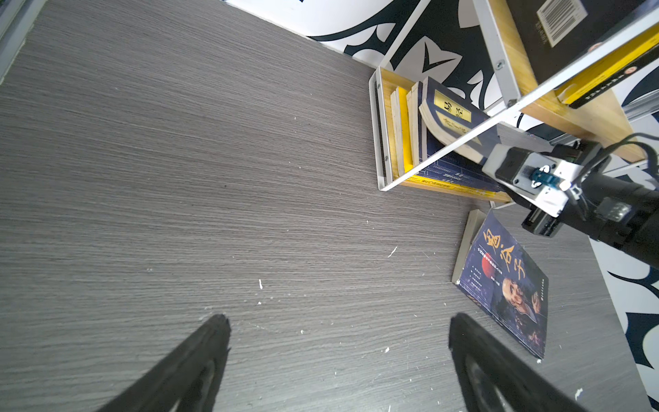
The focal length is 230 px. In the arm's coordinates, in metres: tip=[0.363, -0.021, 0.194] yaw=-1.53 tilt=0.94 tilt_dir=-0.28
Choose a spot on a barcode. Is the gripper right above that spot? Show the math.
Barcode: pixel (561, 14)
Going straight down, the gripper lands at: (267, 313)
Gap right in the image: about 0.177 m
Gap up in the image: about 0.215 m
Image right, in the arm's axes = (cos(yaw), sin(yaw)) = (cos(-1.53), sin(-1.53)) = (0.041, -0.999)
Image up, in the arm's axes = (-sin(yaw), cos(yaw)) = (0.999, 0.041)
Move = gap right * image right + gap up * image up = 0.177 * (0.041, -0.999) + 0.215 * (0.999, 0.041) = (0.222, -0.168) m
Target = tip + move = (0.363, -0.021) + (0.222, -0.168) = (0.585, -0.189) m
Distance to move = sqrt(0.222^2 + (-0.168)^2) = 0.278 m
Lined up (within 0.02 m)? 0.278 >= 0.02, so no
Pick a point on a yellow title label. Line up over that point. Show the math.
Yellow title label: pixel (442, 100)
Going straight down, the gripper lands at: (267, 313)
Gap right in the image: about 0.212 m
Gap up in the image: about 0.272 m
Image right, in the arm's axes = (cos(yaw), sin(yaw)) = (cos(-1.53), sin(-1.53)) = (0.041, -0.999)
Image up, in the arm's axes = (-sin(yaw), cos(yaw)) = (0.999, 0.041)
Move = gap right * image right + gap up * image up = 0.212 * (0.041, -0.999) + 0.272 * (0.999, 0.041) = (0.280, -0.201) m
Target = tip + move = (0.363, -0.021) + (0.280, -0.201) = (0.643, -0.222) m
Distance to move = sqrt(0.280^2 + (-0.201)^2) = 0.345 m
Lined up already (within 0.02 m)? 0.345 >= 0.02, so no
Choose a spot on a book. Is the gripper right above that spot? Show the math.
Book: pixel (497, 275)
Going straight down, the gripper lands at: (267, 313)
Gap right in the image: about 0.382 m
Gap up in the image: about 0.050 m
Image right, in the arm's axes = (cos(yaw), sin(yaw)) = (cos(-1.53), sin(-1.53)) = (0.041, -0.999)
Image up, in the arm's axes = (-sin(yaw), cos(yaw)) = (0.999, 0.041)
Move = gap right * image right + gap up * image up = 0.382 * (0.041, -0.999) + 0.050 * (0.999, 0.041) = (0.066, -0.380) m
Target = tip + move = (0.363, -0.021) + (0.066, -0.380) = (0.429, -0.401) m
Distance to move = sqrt(0.066^2 + (-0.380)^2) = 0.386 m
Lined up (within 0.02 m)? 0.386 >= 0.02, so no
